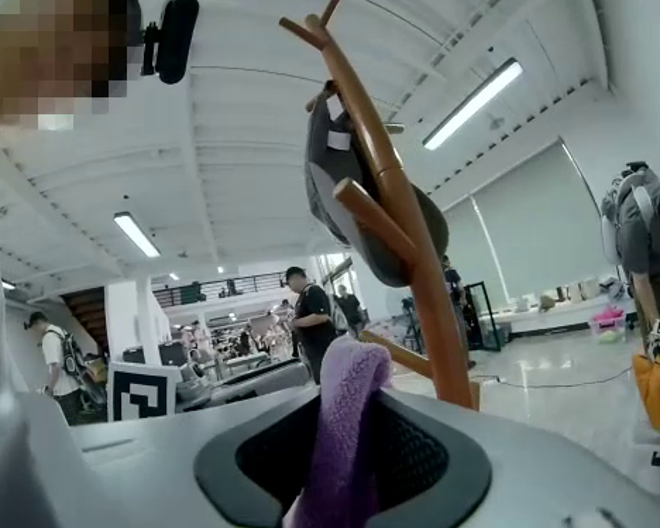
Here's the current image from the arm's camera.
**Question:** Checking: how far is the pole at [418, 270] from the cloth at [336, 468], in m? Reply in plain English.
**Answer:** Roughly 0.15 metres in a straight line.

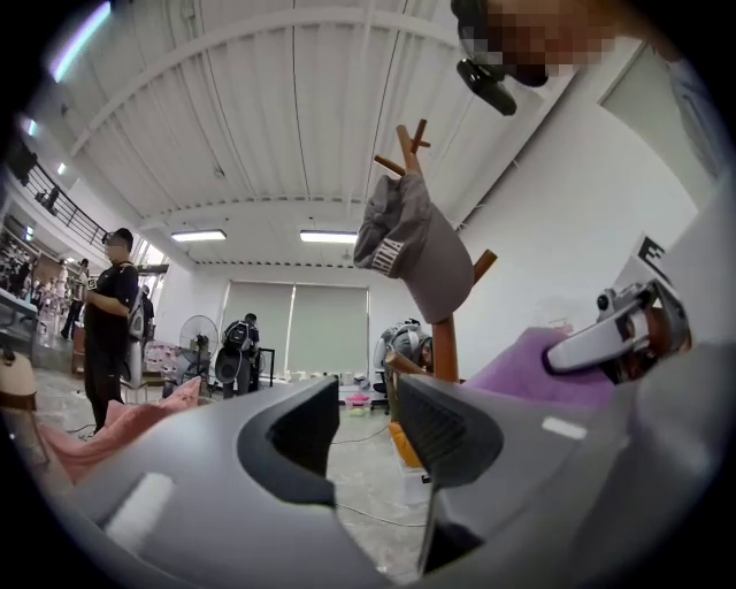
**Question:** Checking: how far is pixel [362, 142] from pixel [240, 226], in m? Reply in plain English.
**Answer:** Roughly 2.26 metres in a straight line.

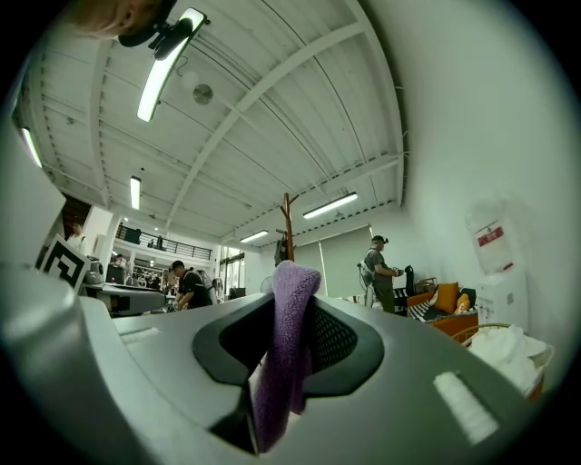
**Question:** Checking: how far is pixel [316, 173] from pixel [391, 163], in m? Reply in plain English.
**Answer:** Roughly 1.29 metres in a straight line.

